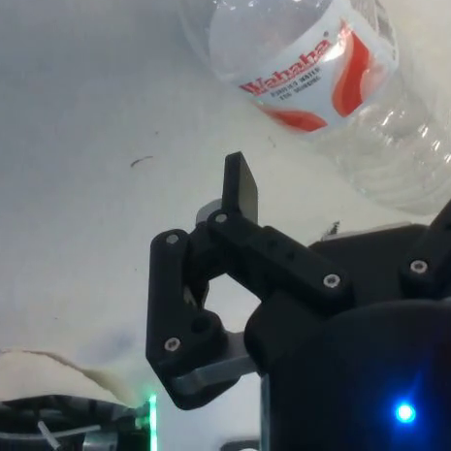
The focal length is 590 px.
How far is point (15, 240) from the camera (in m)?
0.39
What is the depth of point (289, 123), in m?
0.26
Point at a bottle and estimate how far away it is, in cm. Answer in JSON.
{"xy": [313, 53], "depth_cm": 22.2}
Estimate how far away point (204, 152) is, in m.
0.35
